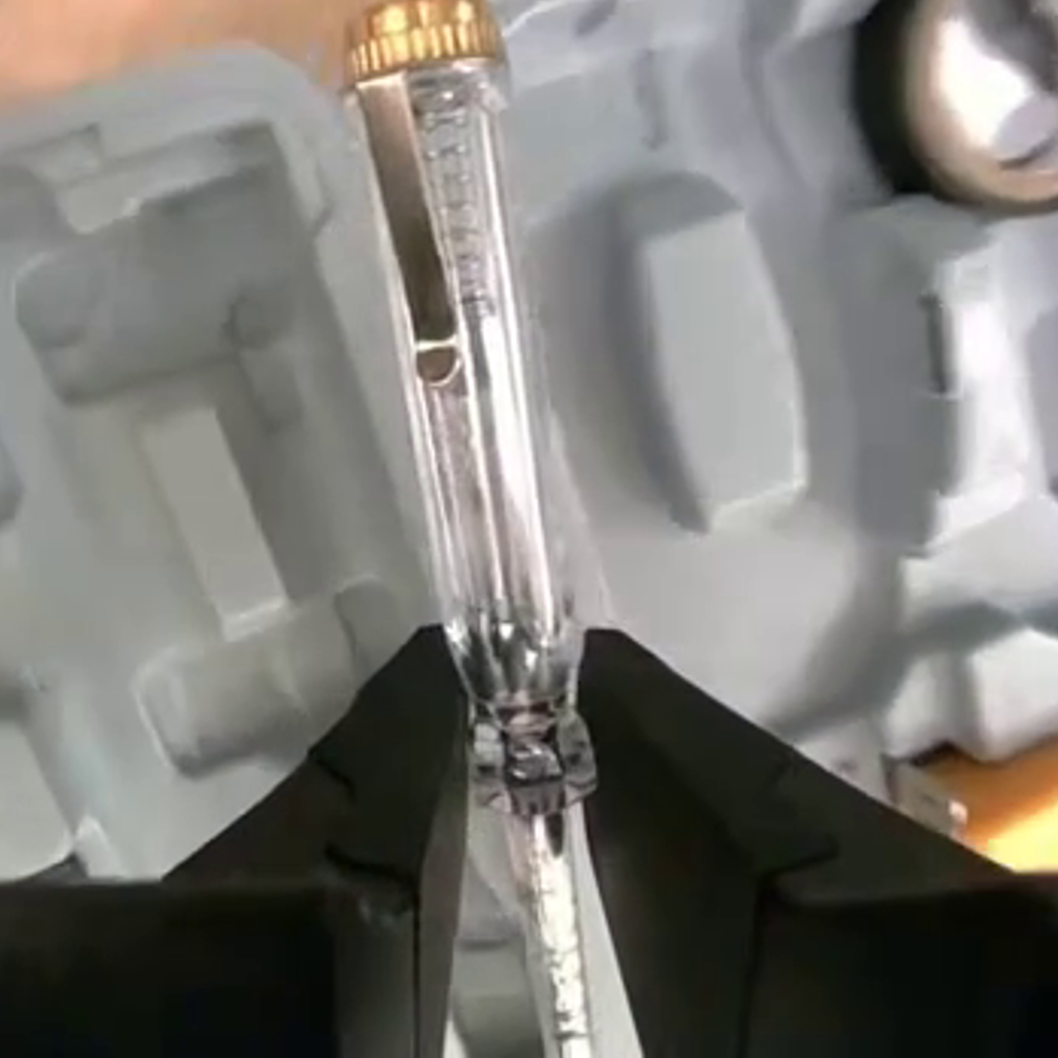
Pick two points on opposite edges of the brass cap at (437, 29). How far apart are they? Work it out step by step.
Actual span ~ 1.2 cm
Opposite edges: (349, 44), (493, 21)
Apparent span = sqrt((493 - 349)**2 + (44 - 21)**2) = 146 px
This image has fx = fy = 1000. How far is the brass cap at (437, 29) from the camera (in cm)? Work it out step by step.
Depth = focal length * actual span / apparent span = 1000 * 1.2 / 146 = 8.2 cm
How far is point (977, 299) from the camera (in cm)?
14.5
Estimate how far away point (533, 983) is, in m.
0.11
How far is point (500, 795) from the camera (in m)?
0.10
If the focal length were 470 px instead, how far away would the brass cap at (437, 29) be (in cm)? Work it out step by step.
Depth = focal length * actual span / apparent span = 470 * 1.2 / 146 = 3.9 cm
